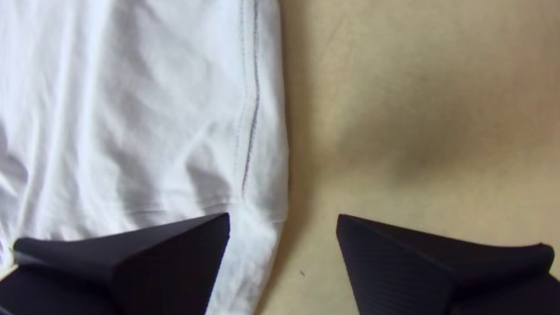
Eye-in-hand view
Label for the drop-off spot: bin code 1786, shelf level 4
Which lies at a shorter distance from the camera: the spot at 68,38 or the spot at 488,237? The spot at 488,237.
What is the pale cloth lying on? A tan, flat surface
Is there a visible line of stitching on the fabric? Yes
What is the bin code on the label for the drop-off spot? 1786
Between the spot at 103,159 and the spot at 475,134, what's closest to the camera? The spot at 475,134.
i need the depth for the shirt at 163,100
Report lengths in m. 0.140 m.
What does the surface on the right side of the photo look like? Flat, plain and tan
